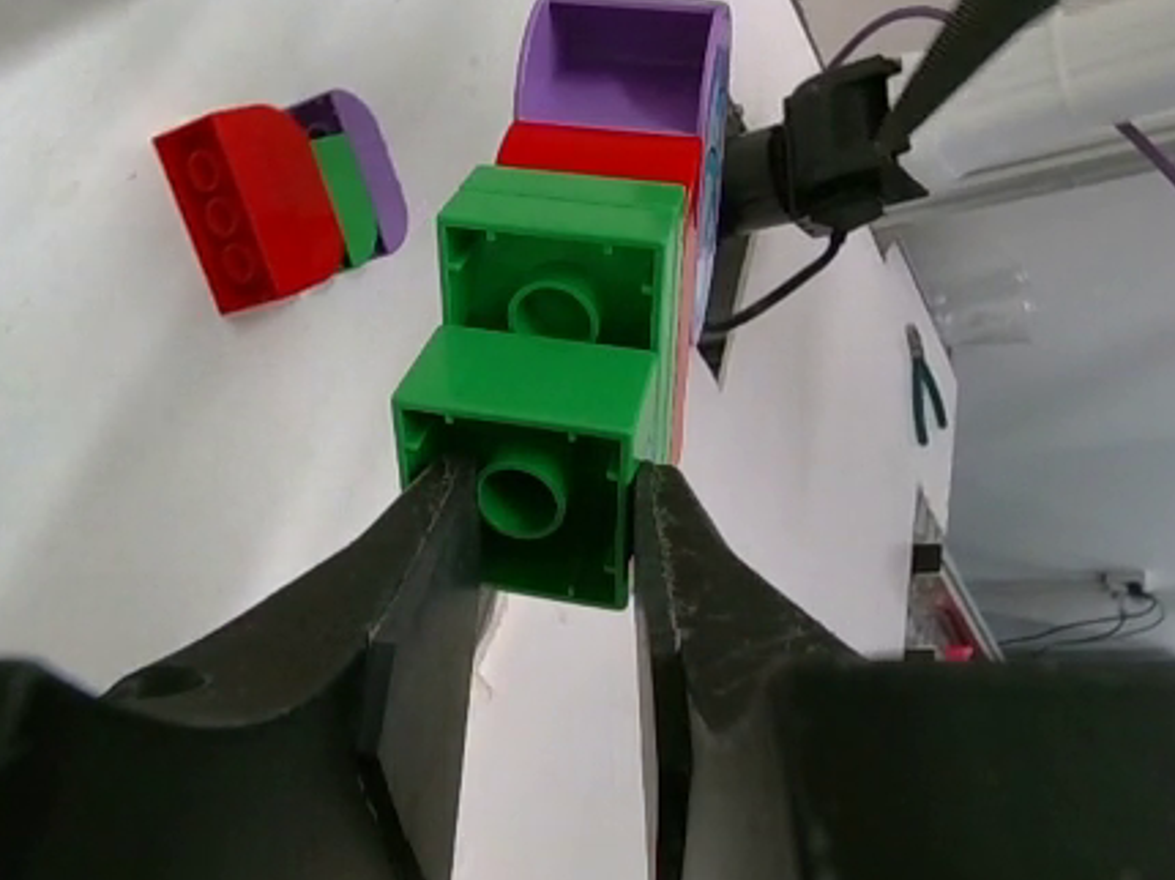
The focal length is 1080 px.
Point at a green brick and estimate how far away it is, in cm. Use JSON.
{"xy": [553, 416], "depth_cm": 13.4}
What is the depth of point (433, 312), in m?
0.466
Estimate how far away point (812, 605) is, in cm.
76.6
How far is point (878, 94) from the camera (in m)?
0.593
